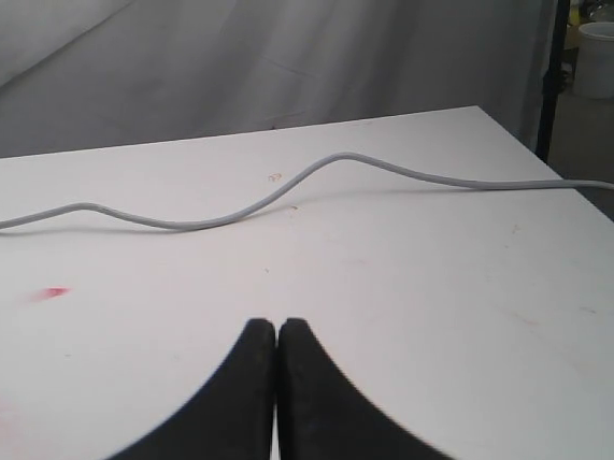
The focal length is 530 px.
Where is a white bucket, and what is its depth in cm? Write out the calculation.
Location: (596, 56)
Opposite edges: (594, 23), (594, 98)
Apparent size = 98 - 23 = 75 px
Physical size ≈ 39.3 cm
Depth = focal length · physical size / apparent size = 530 · 39.3 / 75 = 277.7 cm
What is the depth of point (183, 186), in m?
0.575
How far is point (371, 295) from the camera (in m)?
0.406
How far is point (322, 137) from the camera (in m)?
0.653
